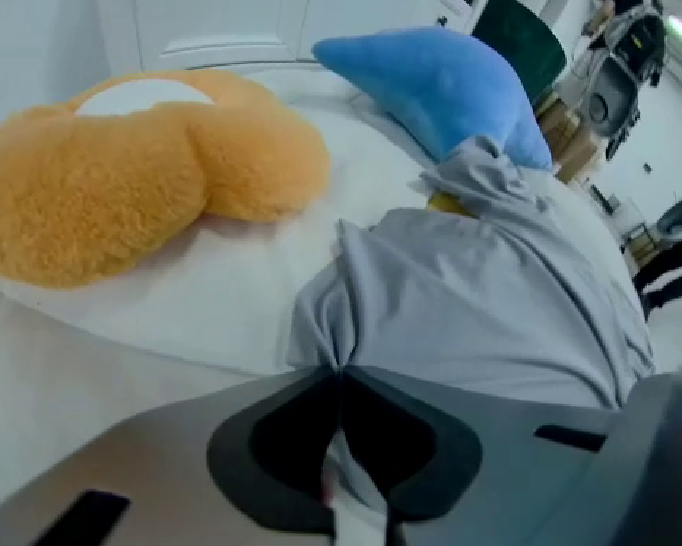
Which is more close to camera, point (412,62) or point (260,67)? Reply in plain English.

Point (412,62) is closer.

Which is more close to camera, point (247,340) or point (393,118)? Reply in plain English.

Point (247,340) is closer.

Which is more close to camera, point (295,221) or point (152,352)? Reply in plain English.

Point (152,352) is closer.

